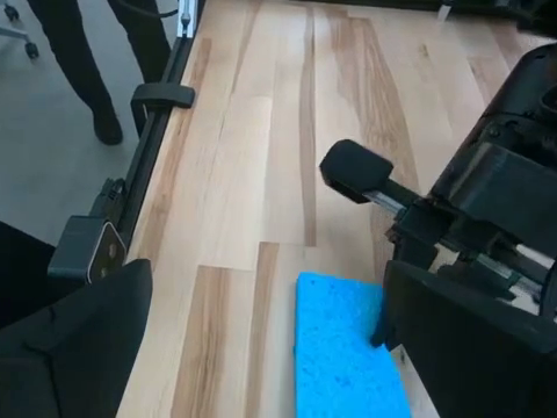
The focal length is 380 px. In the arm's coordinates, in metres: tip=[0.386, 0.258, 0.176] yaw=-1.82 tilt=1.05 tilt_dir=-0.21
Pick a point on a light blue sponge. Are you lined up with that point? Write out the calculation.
Light blue sponge: pixel (347, 377)
Spot straight below the gripper: (266, 406)
Offset right in the image ≈ 0.051 m
Offset up in the image ≈ 0.014 m
Image right, in the arm's axes = (cos(yaw), sin(yaw)) = (cos(-1.82), sin(-1.82)) = (-0.247, -0.969)
Image up, in the arm's axes = (-sin(yaw), cos(yaw)) = (0.969, -0.247)
Move = offset right × image right + offset up × image up = 0.051 × (-0.247, -0.969) + 0.014 × (0.969, -0.247) = (0.001, -0.053) m
Goal = tip + move = (0.386, 0.258) + (0.001, -0.053) = (0.387, 0.205) m
Distance to move = √(0.001² + (-0.053)²) = 0.053 m
Lined up (within 0.02 m)? 0.053 ≥ 0.02, so no
